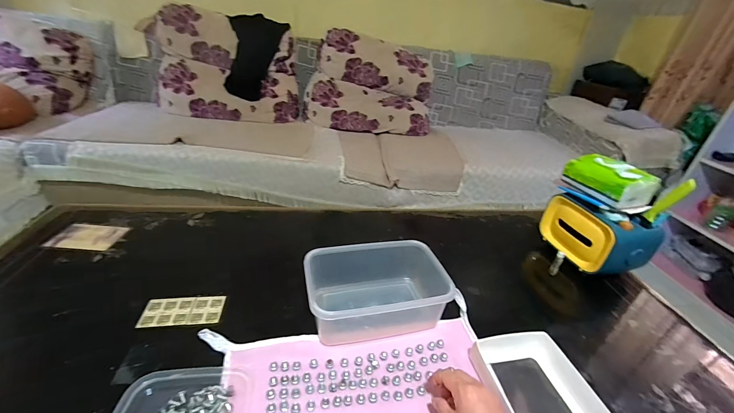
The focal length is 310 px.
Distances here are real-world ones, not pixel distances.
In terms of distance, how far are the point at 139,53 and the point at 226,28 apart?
55.1 cm

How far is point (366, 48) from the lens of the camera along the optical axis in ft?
5.525

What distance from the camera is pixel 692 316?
133.4cm

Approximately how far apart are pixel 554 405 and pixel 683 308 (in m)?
1.433

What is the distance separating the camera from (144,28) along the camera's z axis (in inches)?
61.88

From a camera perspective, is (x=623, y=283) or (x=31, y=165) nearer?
(x=623, y=283)

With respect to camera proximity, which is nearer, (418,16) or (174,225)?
(174,225)

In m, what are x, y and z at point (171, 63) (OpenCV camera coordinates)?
(-0.945, -0.692, 1.519)

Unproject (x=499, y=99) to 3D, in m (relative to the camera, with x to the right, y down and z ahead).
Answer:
(0.881, -0.711, 2.081)

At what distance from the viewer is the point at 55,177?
1155mm

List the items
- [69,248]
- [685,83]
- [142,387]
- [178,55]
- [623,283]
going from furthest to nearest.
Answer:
1. [685,83]
2. [178,55]
3. [623,283]
4. [69,248]
5. [142,387]

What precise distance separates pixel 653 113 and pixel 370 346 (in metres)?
2.703

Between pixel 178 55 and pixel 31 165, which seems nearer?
pixel 31 165

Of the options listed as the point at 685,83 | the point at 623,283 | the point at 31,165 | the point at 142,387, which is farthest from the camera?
the point at 685,83

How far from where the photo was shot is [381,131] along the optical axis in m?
1.662

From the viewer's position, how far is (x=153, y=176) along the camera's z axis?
4.010 ft

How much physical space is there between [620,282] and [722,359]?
0.625 feet

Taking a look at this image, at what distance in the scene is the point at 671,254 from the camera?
171.2cm

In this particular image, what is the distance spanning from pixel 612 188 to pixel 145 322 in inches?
35.53

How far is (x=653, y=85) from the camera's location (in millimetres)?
2076

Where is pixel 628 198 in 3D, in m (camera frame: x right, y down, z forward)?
(0.534, -0.016, 0.637)

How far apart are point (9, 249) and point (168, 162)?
660 millimetres

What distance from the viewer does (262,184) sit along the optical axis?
1.288m
